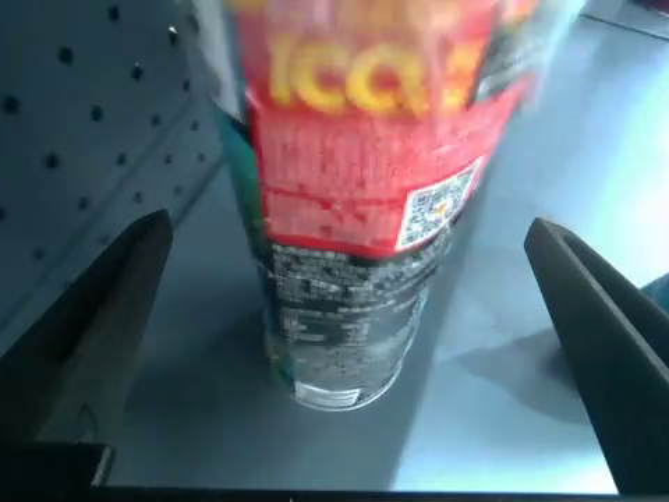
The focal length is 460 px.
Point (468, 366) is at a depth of 221 mm.
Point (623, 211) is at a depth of 282 mm.
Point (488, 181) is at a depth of 283 mm.
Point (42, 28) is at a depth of 124 mm.
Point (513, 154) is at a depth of 298 mm.
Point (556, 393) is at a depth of 218 mm.
